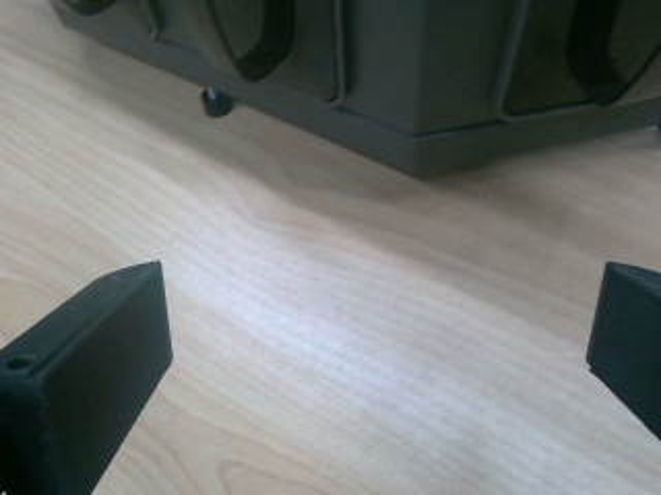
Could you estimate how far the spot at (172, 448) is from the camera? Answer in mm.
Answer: ~151 mm
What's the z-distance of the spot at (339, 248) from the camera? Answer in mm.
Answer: ~185 mm
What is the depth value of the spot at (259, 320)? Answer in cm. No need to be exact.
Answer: ~17 cm
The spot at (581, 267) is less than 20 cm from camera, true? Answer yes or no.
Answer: yes
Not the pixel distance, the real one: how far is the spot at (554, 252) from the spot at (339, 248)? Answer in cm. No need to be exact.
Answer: ~8 cm
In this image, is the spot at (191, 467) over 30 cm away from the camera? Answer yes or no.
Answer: no
